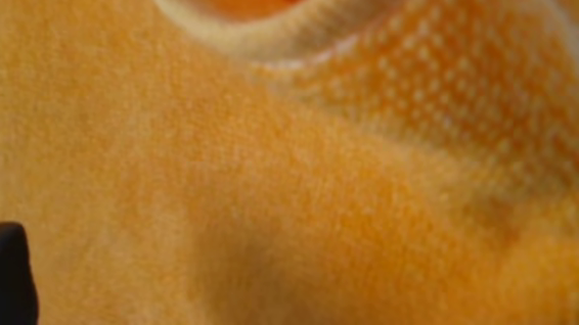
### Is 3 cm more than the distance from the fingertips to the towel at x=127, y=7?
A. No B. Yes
A

